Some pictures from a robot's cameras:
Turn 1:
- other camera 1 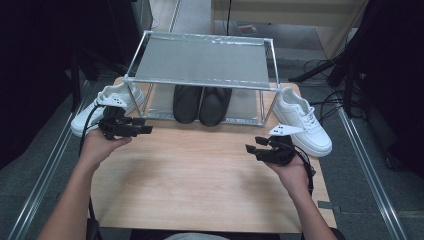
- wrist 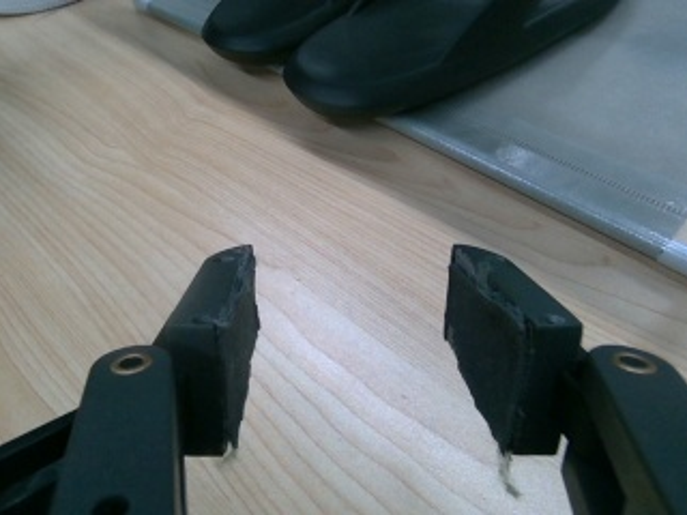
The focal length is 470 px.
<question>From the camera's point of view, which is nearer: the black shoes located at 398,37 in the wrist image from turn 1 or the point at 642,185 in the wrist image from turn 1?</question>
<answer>The point at 642,185 in the wrist image from turn 1</answer>
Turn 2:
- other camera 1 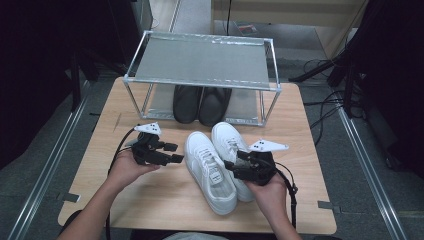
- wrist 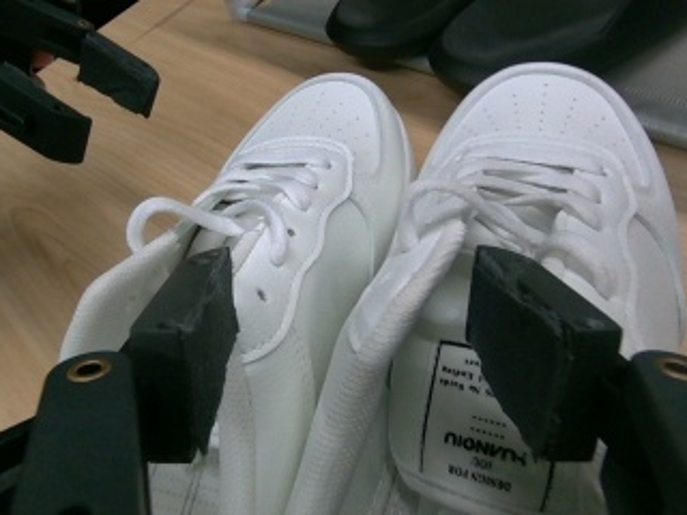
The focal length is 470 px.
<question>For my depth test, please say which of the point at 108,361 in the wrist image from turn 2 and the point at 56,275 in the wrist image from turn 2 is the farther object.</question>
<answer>The point at 56,275 in the wrist image from turn 2</answer>
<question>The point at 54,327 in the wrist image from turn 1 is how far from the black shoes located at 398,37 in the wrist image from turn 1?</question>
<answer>24.5 cm</answer>
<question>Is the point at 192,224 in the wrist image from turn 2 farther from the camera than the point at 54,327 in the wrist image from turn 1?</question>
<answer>No</answer>
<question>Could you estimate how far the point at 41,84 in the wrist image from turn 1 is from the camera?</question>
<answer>36.0 cm</answer>
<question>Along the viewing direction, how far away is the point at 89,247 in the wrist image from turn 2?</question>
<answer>28.9 cm</answer>
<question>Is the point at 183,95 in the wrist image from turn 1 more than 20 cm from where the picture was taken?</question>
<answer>Yes</answer>
